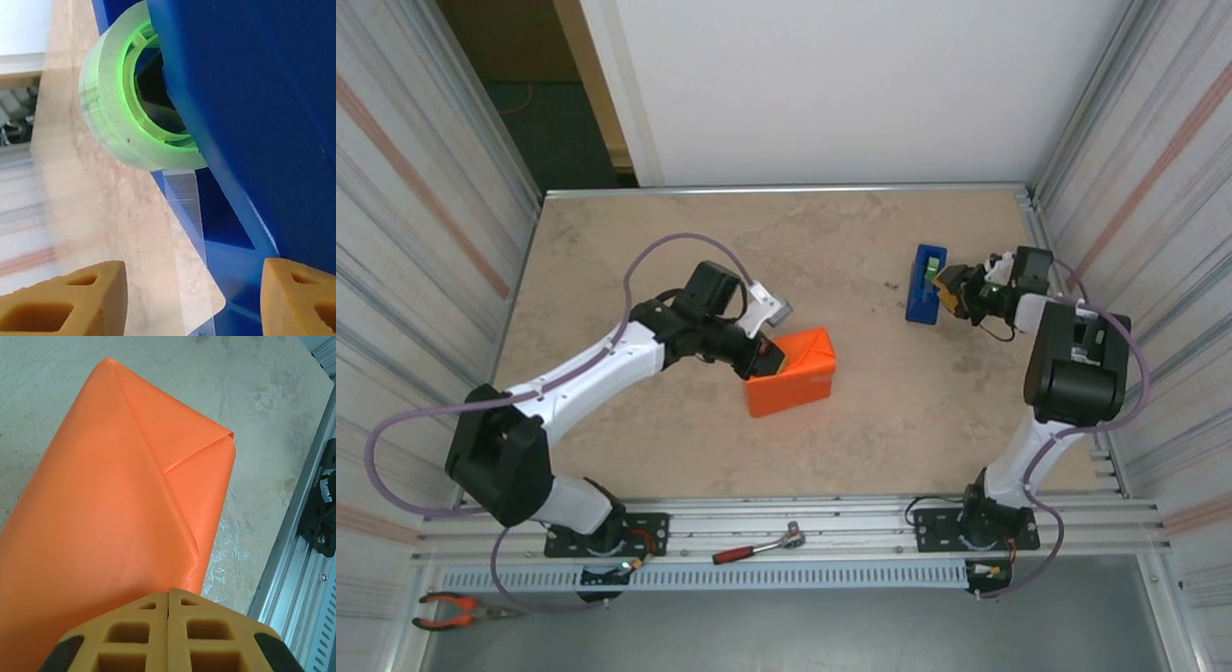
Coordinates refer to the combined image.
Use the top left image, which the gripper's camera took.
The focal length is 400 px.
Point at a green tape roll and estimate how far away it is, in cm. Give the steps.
Position in the image: (119, 90)
Edge pixels: (105, 33), (156, 170)
Size in pixels = sqrt((156 - 105)^2 + (170 - 33)^2) = 146 px
Real size: about 3.7 cm
Depth = focal length * real size / size in pixels = 400 * 3.7 / 146 = 10.1 cm
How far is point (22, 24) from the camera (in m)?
0.621
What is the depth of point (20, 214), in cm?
90.9
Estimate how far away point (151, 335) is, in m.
0.367
